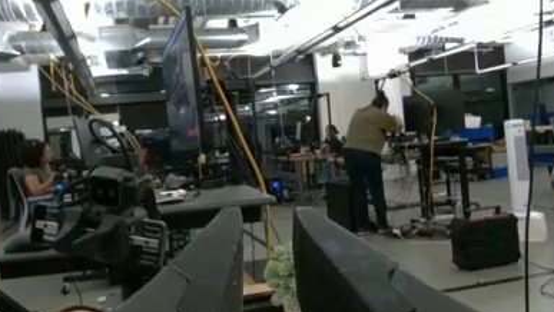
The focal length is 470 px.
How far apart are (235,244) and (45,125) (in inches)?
212.76

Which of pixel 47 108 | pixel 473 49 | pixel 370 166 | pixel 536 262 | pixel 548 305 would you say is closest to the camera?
pixel 548 305

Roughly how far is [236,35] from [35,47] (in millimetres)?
2099

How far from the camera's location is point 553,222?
425.0cm

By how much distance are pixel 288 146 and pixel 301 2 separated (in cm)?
179.4

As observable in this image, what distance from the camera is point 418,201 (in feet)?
15.392

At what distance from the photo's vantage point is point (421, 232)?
4.052 meters

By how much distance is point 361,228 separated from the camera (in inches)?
168.59

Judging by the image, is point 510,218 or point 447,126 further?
point 447,126

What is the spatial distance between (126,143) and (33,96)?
4.886m

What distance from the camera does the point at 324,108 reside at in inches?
211.66

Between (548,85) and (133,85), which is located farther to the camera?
(548,85)

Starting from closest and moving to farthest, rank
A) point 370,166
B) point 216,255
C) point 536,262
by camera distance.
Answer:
point 216,255 → point 536,262 → point 370,166

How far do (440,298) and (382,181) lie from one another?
416.0 cm

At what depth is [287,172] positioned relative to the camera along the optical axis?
5.366m

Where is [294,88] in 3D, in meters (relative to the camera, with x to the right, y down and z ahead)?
(0.181, -0.780, 5.326)

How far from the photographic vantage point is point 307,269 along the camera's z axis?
8.9 centimetres

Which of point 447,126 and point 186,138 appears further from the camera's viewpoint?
point 447,126

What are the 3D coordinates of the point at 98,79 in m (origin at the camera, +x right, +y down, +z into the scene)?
(-1.944, -0.830, 4.816)

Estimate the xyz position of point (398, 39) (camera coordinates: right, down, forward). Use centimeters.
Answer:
(132.0, -128.6, 520.6)

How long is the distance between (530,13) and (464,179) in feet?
6.498

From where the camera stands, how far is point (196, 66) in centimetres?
118.5

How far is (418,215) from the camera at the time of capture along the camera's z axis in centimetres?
442.0
